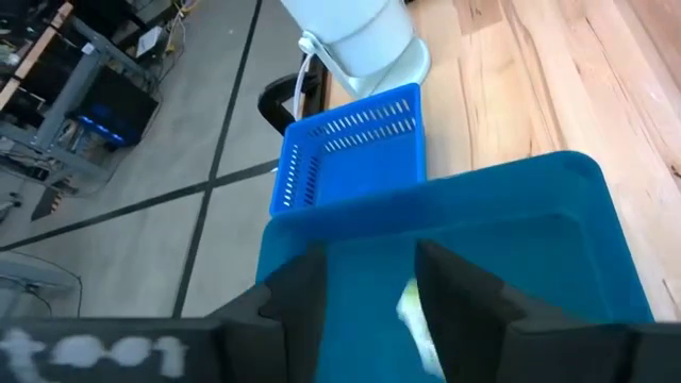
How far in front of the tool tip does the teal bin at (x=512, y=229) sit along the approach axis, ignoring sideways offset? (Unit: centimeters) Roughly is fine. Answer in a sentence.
The forward distance from the fingertips along the gripper's axis to the teal bin at (x=512, y=229) is 14 centimeters.
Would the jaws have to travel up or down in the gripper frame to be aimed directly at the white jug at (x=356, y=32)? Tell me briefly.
Move up.
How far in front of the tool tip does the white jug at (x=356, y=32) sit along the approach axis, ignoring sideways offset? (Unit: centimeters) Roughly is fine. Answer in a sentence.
The forward distance from the fingertips along the gripper's axis to the white jug at (x=356, y=32) is 26 centimeters.
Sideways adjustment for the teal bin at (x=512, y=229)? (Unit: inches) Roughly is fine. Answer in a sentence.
To be in line with the teal bin at (x=512, y=229), the fingertips should slide 5 inches right.
